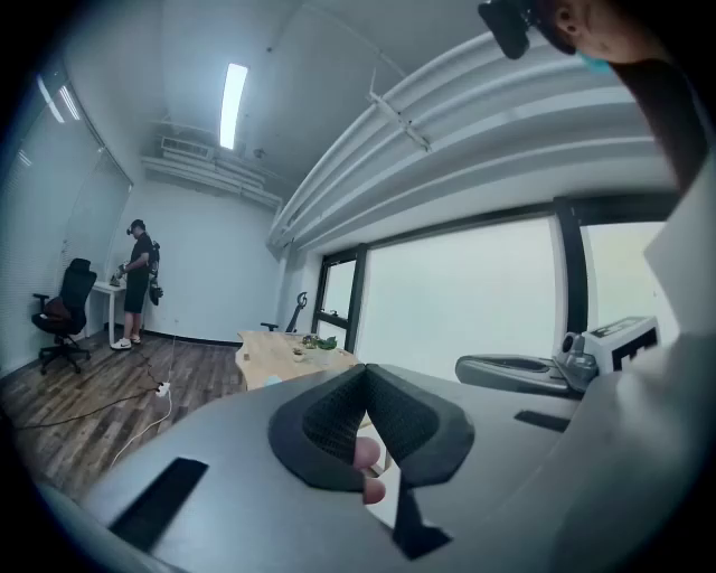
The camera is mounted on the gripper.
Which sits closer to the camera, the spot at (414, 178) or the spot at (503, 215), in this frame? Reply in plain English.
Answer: Between the spot at (503, 215) and the spot at (414, 178), the nearer to the camera turns out to be the spot at (503, 215).
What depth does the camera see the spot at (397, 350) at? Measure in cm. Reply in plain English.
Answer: The camera's distance to the spot at (397, 350) comes out to 134.6 cm.
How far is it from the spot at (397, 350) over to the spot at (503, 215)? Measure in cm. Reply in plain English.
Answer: The distance separating the spot at (397, 350) and the spot at (503, 215) is roughly 125.7 cm.
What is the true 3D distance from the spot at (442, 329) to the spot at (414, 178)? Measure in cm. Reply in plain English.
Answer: As the crow flies, the spot at (442, 329) to the spot at (414, 178) is 106.7 cm.
